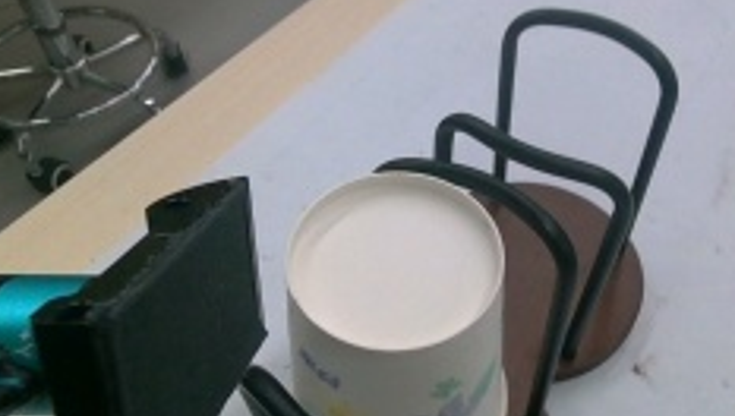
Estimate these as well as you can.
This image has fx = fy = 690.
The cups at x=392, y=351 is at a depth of 15 cm.
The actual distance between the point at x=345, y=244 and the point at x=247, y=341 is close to 8 cm.
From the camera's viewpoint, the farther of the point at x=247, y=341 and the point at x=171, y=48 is the point at x=171, y=48.
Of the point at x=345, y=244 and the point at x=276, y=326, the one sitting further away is the point at x=276, y=326.
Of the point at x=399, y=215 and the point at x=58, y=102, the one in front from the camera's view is the point at x=399, y=215.
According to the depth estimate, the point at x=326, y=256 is 17 cm from the camera.
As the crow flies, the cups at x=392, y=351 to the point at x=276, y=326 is 17 cm.
